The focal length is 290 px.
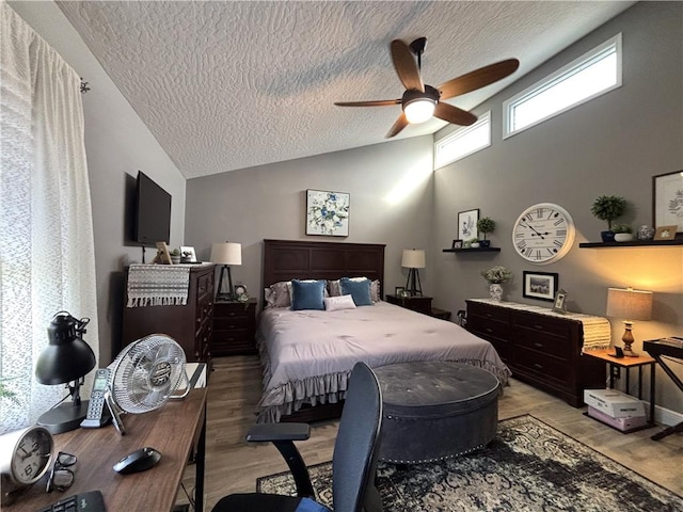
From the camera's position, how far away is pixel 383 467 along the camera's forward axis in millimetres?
1896

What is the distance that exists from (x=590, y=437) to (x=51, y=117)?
3.78 meters

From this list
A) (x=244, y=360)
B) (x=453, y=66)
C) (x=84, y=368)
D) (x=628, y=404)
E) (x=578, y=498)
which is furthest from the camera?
(x=244, y=360)

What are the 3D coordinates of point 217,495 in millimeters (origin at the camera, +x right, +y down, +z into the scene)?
(-690, 1329, 1632)

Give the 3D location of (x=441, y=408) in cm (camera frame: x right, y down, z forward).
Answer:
(61, 93, 180)

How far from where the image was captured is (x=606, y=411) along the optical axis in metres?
2.39

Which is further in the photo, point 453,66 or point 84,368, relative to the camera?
point 453,66

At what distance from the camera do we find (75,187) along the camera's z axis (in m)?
1.35

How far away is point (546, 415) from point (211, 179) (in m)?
4.79

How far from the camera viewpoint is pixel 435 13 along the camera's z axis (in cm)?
200

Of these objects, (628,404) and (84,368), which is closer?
(84,368)

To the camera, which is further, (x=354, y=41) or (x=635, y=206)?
(x=635, y=206)

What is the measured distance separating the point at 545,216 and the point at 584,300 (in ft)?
3.36

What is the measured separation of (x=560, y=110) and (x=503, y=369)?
296 centimetres

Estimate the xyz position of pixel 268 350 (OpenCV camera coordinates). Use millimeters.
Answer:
(-701, 905, 2820)

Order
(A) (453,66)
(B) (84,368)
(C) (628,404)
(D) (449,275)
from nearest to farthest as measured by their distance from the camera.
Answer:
(B) (84,368) → (C) (628,404) → (A) (453,66) → (D) (449,275)

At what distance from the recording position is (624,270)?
275cm

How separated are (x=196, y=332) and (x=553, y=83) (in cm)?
467

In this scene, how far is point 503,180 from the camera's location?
160 inches

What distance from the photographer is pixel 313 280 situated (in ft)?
15.2

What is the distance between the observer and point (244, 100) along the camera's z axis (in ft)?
7.80

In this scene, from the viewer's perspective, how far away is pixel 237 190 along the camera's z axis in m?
4.41

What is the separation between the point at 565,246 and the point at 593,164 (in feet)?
2.88
